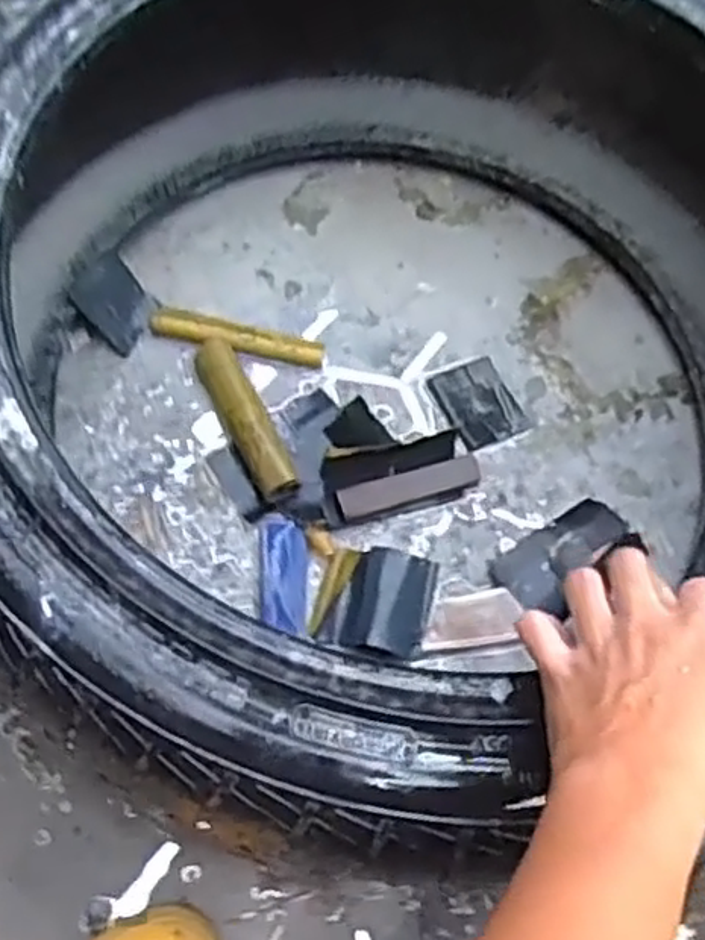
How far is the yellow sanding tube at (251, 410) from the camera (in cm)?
76.3
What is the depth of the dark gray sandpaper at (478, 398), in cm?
78.7
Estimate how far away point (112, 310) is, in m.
0.788
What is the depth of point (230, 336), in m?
0.787
